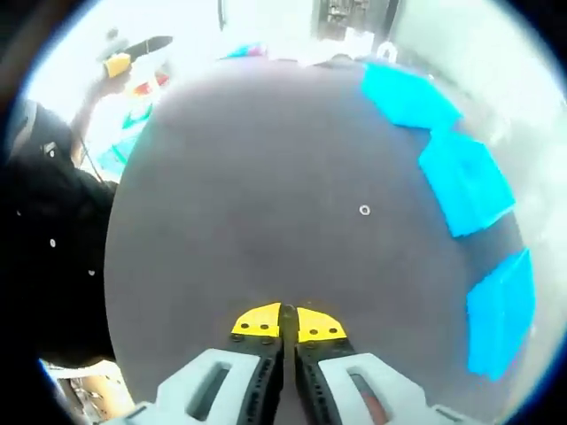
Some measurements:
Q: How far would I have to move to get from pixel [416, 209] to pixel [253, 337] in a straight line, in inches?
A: 7.1 inches
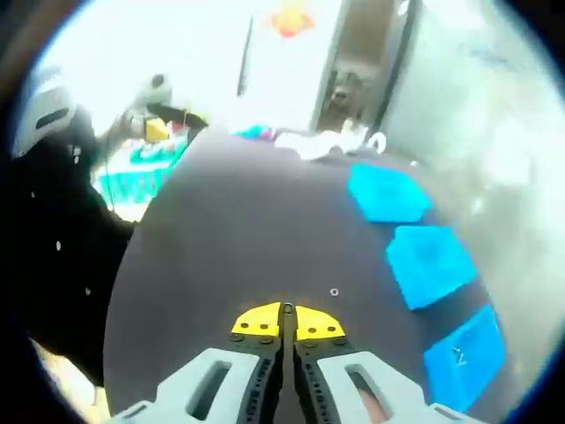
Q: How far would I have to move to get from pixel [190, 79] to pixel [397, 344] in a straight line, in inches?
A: 79.1 inches
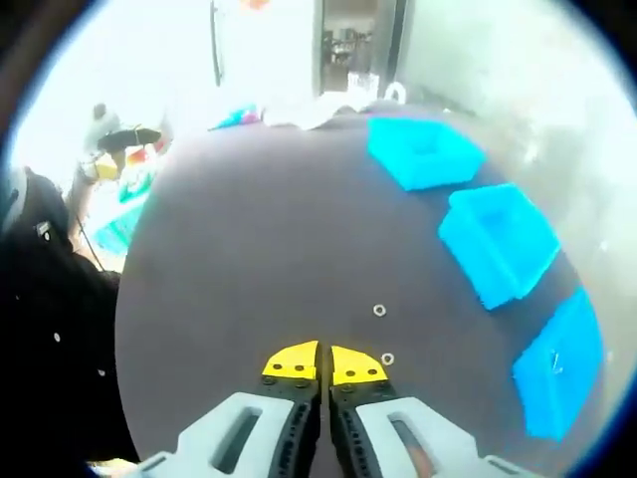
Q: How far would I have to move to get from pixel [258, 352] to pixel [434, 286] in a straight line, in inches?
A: 6.3 inches
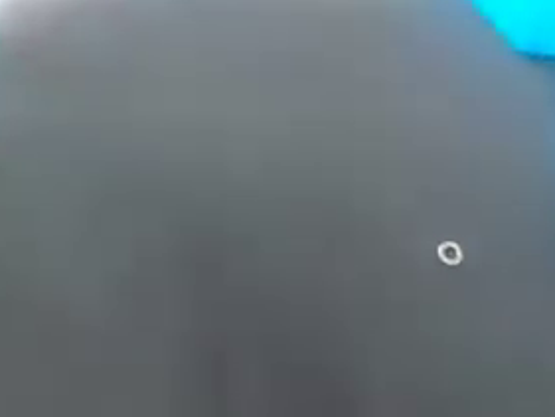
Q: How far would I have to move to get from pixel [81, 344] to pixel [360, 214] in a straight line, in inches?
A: 4.4 inches
